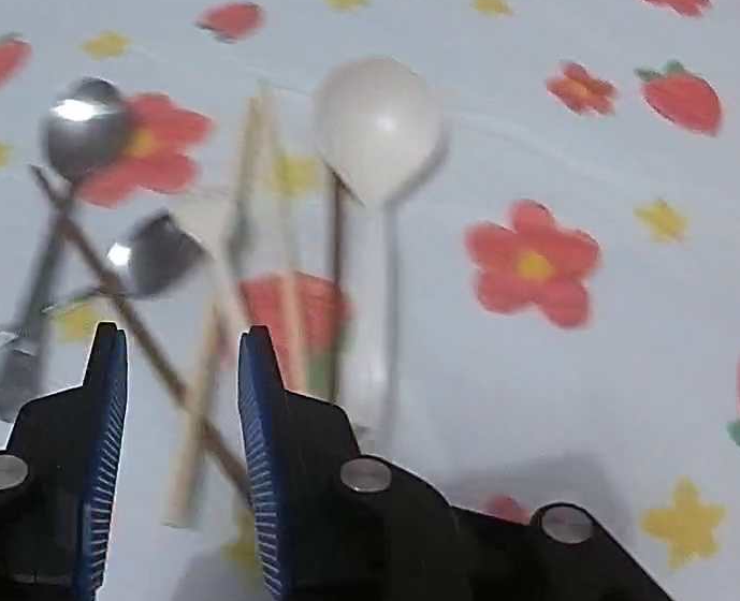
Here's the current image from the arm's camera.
As seen in the photo, which lies farther from the camera: the surface at 271,251 or the surface at 450,513?
Answer: The surface at 271,251.
what depth is the surface at 310,482 at
Round it.
Answer: 0.09 m.
I want to know how far the surface at 49,229 is from the camera. Round it.
Answer: 0.25 m.
The surface at 567,112 is further than the surface at 284,519 by how much? Round it.
Answer: 0.22 m.
How far is the surface at 450,513 away from the surface at 49,229? Round it.
Answer: 0.23 m.
What distance separates the surface at 510,562 from the camera? Round it.
Answer: 0.08 m.
I'm wondering how far the surface at 310,482 is from the surface at 271,251. Round it.
Answer: 0.17 m.
